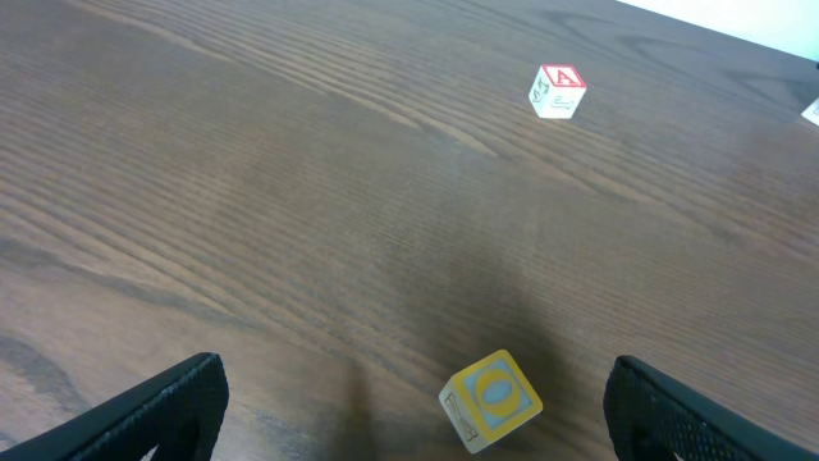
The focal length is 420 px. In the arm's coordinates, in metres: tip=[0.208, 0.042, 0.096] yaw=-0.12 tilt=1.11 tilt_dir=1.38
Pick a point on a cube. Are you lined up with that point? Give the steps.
Cube: pixel (490, 401)
Spot straight below the gripper: (373, 456)
Error right in the image ≈ 0.044 m
Error up in the image ≈ 0.016 m
Image right, in the arm's axes = (cos(yaw), sin(yaw)) = (cos(-0.12), sin(-0.12)) = (0.993, -0.120)
Image up, in the arm's axes = (-sin(yaw), cos(yaw)) = (0.120, 0.993)
Move = error right * image right + error up * image up = 0.044 * (0.993, -0.120) + 0.016 * (0.120, 0.993) = (0.046, 0.011) m
New position = tip + move = (0.208, 0.042) + (0.046, 0.011) = (0.254, 0.053) m
Length of the move = sqrt(0.046^2 + 0.011^2) = 0.047 m
Lined up (within 0.02 m)? 0.047 >= 0.02, so no
